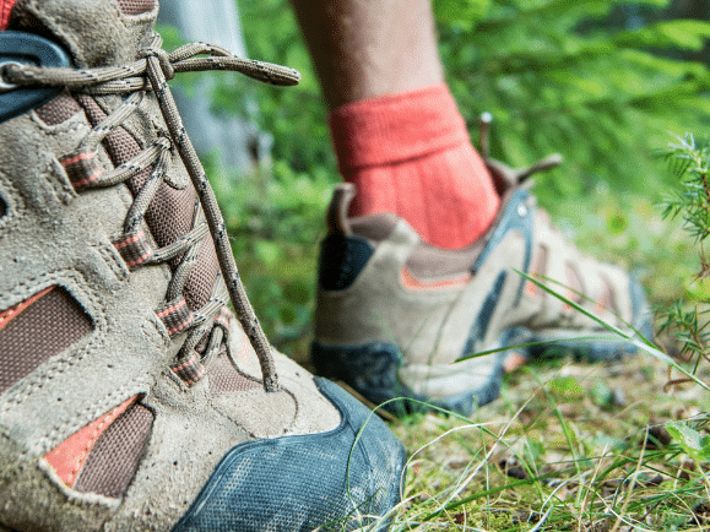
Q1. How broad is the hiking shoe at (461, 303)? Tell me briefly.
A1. The hiking shoe at (461, 303): about 0.130 m.

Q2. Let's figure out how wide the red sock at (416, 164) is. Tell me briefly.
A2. Best guess: 0.100 m.

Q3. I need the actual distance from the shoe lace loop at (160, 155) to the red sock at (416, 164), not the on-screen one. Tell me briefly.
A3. ~0.213 m

